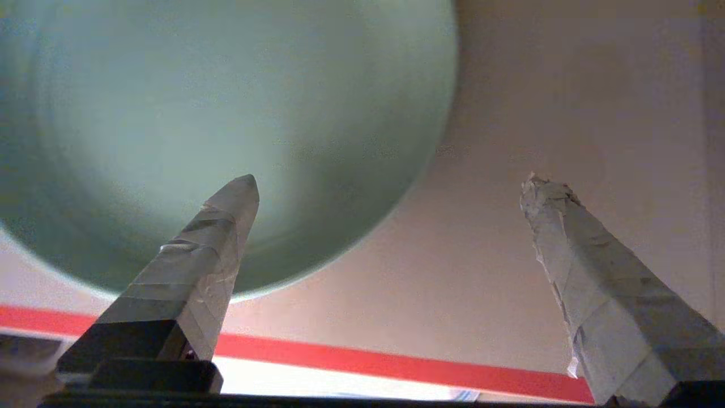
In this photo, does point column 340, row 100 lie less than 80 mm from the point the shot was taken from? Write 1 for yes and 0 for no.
0
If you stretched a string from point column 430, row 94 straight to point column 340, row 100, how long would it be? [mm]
40 mm
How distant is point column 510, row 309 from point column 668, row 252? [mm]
69 mm
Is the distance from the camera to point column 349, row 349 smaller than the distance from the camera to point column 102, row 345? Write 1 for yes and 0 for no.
0
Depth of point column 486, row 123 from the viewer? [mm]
163 mm
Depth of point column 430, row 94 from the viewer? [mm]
152 mm
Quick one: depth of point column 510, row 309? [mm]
149 mm
